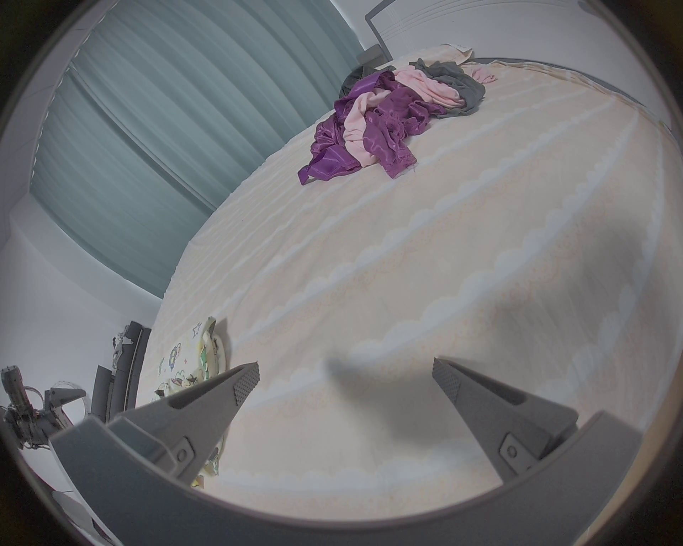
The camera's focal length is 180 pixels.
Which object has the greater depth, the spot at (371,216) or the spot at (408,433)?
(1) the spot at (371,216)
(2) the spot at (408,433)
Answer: (1) the spot at (371,216)
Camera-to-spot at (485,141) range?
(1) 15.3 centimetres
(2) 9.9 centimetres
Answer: (1) 15.3 centimetres
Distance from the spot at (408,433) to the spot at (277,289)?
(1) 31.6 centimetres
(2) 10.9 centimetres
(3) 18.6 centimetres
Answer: (3) 18.6 centimetres
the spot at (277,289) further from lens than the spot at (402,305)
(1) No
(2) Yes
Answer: (2) Yes
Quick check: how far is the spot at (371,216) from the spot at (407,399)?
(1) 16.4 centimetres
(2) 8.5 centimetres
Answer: (1) 16.4 centimetres
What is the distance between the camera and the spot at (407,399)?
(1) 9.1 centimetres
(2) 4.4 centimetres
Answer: (1) 9.1 centimetres
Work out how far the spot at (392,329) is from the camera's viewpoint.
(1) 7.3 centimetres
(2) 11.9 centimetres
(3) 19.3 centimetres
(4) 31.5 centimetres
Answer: (2) 11.9 centimetres
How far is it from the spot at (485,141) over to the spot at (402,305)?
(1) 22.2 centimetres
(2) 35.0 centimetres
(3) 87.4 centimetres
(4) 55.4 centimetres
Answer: (1) 22.2 centimetres
